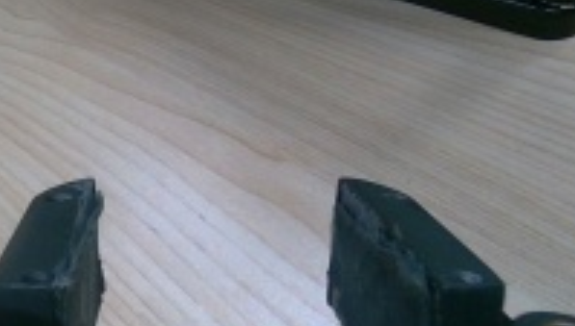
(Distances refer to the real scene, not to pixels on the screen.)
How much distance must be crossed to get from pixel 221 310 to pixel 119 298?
0.035m

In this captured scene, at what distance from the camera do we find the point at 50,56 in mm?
280

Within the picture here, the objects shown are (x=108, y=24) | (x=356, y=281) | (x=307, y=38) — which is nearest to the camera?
(x=356, y=281)

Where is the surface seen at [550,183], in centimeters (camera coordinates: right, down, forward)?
(7.8, 0.7, 20.9)

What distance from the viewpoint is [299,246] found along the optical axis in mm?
206

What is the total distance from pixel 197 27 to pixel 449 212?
134mm

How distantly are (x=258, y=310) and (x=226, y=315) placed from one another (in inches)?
0.40

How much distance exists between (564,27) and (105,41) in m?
0.180

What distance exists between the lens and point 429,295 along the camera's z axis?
0.075 meters

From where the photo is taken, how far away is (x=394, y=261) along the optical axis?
3.27 inches

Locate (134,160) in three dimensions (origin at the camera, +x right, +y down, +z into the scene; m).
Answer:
(-0.059, -0.001, 0.237)

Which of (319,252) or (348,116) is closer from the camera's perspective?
(319,252)

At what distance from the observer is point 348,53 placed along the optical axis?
0.829 ft

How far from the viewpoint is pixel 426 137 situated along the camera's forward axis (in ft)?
0.738

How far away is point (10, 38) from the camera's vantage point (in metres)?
0.292

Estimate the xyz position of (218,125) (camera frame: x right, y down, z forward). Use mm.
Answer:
(-27, -14, 240)

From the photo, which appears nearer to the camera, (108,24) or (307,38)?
(307,38)

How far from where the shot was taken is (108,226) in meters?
0.219

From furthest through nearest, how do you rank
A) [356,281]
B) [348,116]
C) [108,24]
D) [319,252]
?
[108,24], [348,116], [319,252], [356,281]

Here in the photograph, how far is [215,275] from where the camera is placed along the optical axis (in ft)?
0.666

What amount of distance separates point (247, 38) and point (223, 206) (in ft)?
0.269

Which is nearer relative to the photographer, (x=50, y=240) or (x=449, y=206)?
(x=50, y=240)

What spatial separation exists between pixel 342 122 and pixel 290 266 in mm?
60
